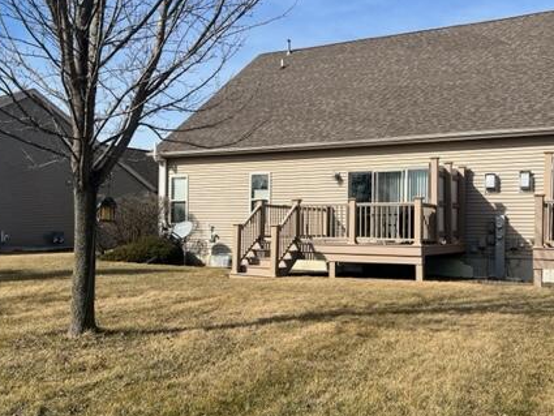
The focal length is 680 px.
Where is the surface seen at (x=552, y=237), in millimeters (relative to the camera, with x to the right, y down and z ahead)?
(4828, 526, 11828)

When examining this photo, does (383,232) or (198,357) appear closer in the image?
(198,357)

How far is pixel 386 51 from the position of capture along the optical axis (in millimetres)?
19157

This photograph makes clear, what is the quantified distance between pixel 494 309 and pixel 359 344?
3046 millimetres

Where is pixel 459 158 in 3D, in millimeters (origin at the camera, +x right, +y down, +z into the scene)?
(3872, -1051, 14358)

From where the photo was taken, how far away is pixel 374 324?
7738 millimetres

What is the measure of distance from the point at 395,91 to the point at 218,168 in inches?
195

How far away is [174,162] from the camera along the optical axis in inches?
739

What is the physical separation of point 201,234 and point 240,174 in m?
1.96

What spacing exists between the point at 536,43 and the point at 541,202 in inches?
243

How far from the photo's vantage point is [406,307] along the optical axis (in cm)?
907

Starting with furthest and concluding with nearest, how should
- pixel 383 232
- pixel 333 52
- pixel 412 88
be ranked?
pixel 333 52 > pixel 412 88 > pixel 383 232

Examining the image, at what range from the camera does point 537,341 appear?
6837 mm

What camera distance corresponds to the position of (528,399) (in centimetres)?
487

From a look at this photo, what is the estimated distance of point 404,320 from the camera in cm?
802

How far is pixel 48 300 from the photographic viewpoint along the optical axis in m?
9.55

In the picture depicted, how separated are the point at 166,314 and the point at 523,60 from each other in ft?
37.3

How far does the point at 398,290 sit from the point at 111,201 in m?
10.7

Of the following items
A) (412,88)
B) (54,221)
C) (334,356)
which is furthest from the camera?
(54,221)

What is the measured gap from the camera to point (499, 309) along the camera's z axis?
8.90 m

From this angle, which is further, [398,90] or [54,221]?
[54,221]

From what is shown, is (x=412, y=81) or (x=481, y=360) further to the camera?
(x=412, y=81)

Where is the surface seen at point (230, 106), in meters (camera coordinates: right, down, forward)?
(-1.32, -2.87, 19.27)
